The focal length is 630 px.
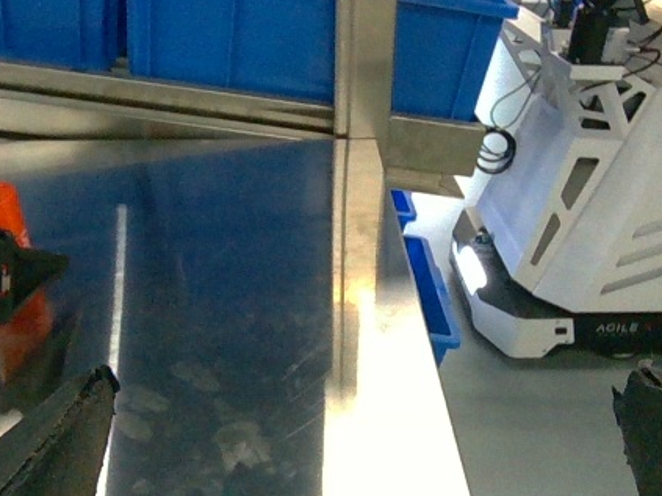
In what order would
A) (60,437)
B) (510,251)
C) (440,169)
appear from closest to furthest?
(60,437)
(440,169)
(510,251)

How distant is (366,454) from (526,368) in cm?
137.1

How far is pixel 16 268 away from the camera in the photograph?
0.398 meters

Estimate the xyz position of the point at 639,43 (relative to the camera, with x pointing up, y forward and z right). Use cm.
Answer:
(39.7, 122.4, 59.4)

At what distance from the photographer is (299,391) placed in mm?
388

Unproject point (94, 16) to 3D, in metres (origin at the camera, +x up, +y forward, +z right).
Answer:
(0.301, 0.795, -0.307)

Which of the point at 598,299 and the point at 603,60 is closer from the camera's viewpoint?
the point at 603,60

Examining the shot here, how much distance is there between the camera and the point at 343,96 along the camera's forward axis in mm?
724

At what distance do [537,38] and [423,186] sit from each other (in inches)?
31.49

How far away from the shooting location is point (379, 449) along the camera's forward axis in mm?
351

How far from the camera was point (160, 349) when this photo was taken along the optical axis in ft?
1.368

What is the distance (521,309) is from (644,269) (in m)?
0.290

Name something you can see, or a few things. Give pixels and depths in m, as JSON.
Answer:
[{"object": "white wheeled machine", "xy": [608, 166], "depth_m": 1.444}]

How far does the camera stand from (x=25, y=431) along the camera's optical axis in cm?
8.3

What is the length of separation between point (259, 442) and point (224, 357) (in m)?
0.077

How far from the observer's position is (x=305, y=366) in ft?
1.340

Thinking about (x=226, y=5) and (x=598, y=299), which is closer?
(x=226, y=5)

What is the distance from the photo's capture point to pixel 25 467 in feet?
0.252
